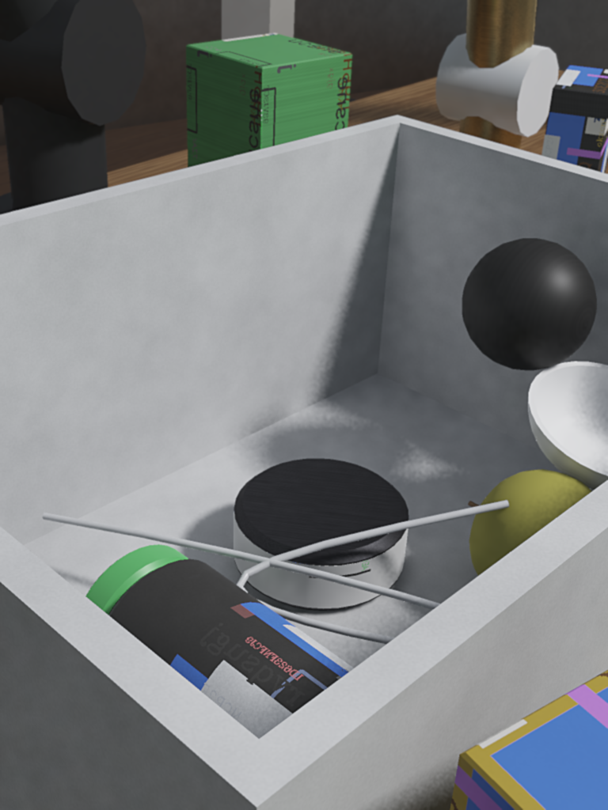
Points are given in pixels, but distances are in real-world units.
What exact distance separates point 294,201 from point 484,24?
1.448 feet

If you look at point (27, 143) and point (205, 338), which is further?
point (27, 143)

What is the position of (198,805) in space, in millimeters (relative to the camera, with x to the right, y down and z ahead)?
(-22, 82, 212)

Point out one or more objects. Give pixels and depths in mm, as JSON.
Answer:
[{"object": "ball", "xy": [529, 304], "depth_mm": 495}]

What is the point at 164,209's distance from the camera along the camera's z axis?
1.657 feet

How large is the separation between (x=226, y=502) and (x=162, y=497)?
0.114 feet

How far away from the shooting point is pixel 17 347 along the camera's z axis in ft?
1.554

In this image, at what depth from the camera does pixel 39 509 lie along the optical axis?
522 mm

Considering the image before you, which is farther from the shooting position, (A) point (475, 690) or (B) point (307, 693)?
(B) point (307, 693)

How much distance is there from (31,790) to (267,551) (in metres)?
0.207

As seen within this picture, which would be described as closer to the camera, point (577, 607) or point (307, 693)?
point (577, 607)

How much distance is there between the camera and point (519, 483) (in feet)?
1.560

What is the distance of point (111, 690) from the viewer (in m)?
0.223

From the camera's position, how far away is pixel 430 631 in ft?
0.781

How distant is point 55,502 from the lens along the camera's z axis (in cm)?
52.7

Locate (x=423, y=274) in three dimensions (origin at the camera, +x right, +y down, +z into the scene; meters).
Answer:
(0.073, -0.079, 0.637)

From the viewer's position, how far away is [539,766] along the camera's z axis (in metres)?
0.201

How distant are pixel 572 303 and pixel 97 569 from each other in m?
0.263
